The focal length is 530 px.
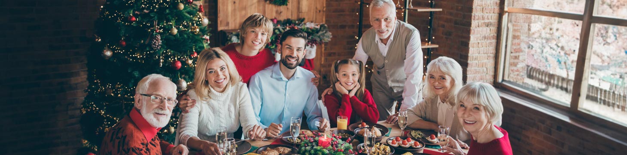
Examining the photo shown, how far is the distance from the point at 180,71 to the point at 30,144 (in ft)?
6.05

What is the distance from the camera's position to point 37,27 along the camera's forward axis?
472 cm

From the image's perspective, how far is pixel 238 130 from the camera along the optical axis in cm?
347

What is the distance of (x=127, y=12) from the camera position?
3.95 meters

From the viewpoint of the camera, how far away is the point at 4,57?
4.64 m

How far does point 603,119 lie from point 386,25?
1886mm

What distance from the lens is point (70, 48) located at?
4941 mm

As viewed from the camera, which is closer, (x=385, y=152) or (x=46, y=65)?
(x=385, y=152)

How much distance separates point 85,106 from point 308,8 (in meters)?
2.79

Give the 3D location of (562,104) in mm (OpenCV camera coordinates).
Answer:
(2122, 229, 4527)

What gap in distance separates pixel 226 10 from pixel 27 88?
81.6 inches

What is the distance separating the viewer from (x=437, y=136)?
3.13 metres

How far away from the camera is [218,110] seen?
328cm

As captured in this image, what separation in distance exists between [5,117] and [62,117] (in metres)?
0.47

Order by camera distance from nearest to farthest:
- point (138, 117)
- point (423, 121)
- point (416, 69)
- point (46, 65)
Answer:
point (138, 117) → point (423, 121) → point (416, 69) → point (46, 65)

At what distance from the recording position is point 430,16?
5246mm

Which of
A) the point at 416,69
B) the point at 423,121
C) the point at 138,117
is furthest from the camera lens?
the point at 416,69

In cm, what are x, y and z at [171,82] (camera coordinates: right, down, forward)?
(-72, 3, 269)

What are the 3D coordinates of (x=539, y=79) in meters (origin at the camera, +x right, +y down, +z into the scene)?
(2.03, 0.02, 4.79)

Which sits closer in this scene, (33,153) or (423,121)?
(423,121)

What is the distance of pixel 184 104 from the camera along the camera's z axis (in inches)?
124

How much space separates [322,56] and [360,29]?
93cm

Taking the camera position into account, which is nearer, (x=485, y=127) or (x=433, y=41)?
(x=485, y=127)
